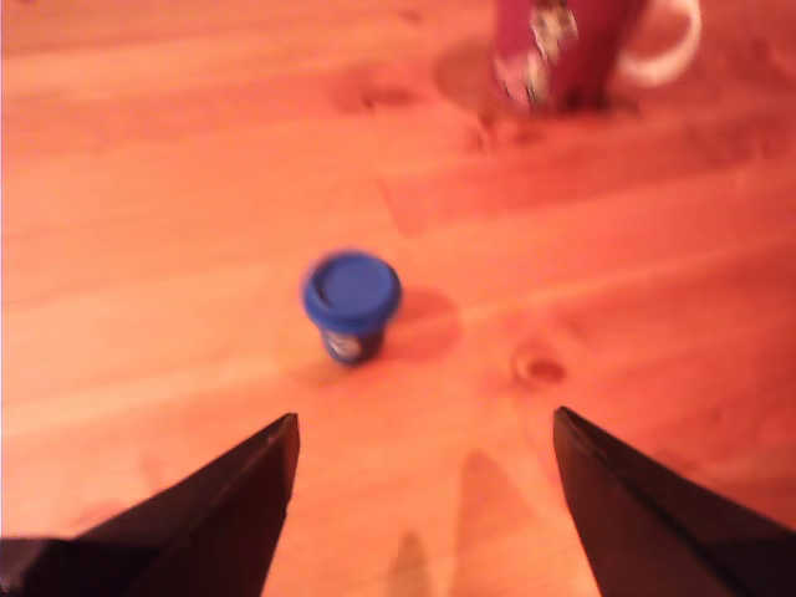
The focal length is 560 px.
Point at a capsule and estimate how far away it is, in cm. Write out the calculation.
Pixel: (351, 302)
Opposite edges: (304, 285), (388, 322)
Apparent span = √((388 - 304)² + (322 - 285)²) = 92 px
Actual span ≈ 3.3 cm
Depth = focal length · actual span / apparent span = 560 · 3.3 / 92 = 20.1 cm
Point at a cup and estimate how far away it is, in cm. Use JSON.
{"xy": [565, 51], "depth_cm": 28.8}
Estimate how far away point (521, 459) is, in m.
0.211
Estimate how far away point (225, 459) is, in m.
0.103
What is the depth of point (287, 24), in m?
0.363
